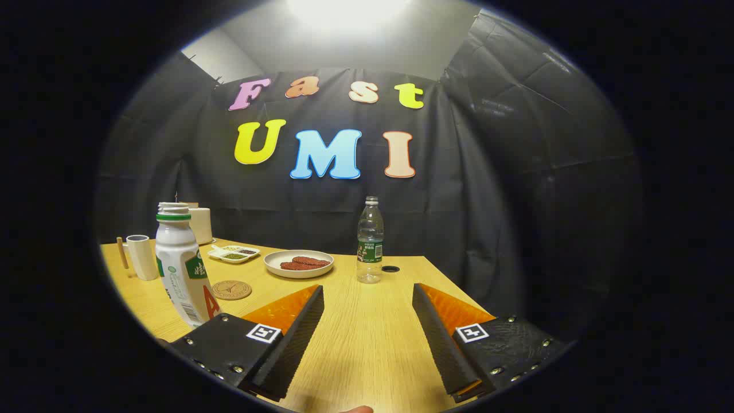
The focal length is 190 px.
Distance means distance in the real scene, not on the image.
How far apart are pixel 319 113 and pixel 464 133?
0.796 metres

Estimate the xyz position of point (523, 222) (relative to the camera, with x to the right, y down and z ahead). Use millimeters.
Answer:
(572, 38, 535)

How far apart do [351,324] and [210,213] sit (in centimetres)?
112.4

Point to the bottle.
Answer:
(182, 265)

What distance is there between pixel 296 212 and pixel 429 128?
866 mm

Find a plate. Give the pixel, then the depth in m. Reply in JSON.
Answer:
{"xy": [298, 264], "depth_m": 0.495}

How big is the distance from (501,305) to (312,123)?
4.460 feet

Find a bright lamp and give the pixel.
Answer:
[350,11]

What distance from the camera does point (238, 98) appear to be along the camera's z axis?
845 millimetres

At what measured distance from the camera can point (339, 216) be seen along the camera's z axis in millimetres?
871

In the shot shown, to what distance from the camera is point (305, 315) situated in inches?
3.71

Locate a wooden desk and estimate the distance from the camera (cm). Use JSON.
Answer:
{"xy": [367, 338], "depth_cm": 20.4}

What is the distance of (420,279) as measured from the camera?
43.8 centimetres

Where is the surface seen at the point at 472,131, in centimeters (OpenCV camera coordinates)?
(51.4, -48.0, 76.2)

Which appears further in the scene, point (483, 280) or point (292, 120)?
point (292, 120)

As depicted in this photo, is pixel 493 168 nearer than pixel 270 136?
Yes

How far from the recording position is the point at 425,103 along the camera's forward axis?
2.983ft

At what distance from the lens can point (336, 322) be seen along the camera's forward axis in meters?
0.247

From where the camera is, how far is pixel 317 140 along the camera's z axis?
87.4cm

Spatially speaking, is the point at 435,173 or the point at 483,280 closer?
the point at 483,280

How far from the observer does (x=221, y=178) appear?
842 mm
